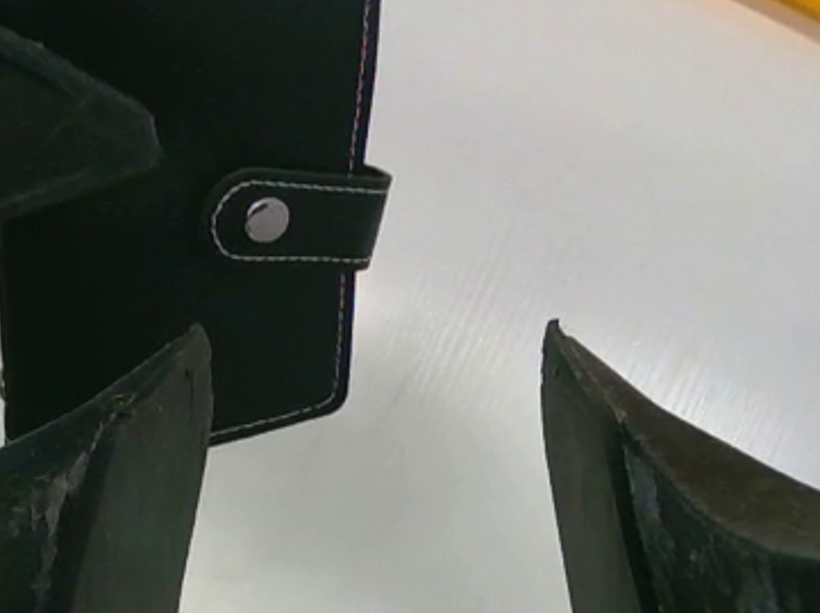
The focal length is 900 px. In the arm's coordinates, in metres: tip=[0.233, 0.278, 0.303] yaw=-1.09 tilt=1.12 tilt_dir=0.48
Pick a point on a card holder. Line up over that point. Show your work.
Card holder: at (246, 46)
Going straight down, the gripper lands at: (397, 432)
Gap right in the image ≈ -0.023 m
Gap up in the image ≈ 0.059 m
Image right, in the arm's axes = (cos(yaw), sin(yaw)) = (cos(-1.09), sin(-1.09)) = (0.462, -0.887)
Image up, in the arm's axes = (-sin(yaw), cos(yaw)) = (0.887, 0.462)
Move = gap right * image right + gap up * image up = -0.023 * (0.462, -0.887) + 0.059 * (0.887, 0.462) = (0.042, 0.048) m
New position = tip + move = (0.233, 0.278) + (0.042, 0.048) = (0.275, 0.326) m
Distance to move = sqrt(0.042^2 + 0.048^2) = 0.064 m
Lined up to begin with (within 0.02 m)? 0.064 >= 0.02, so no
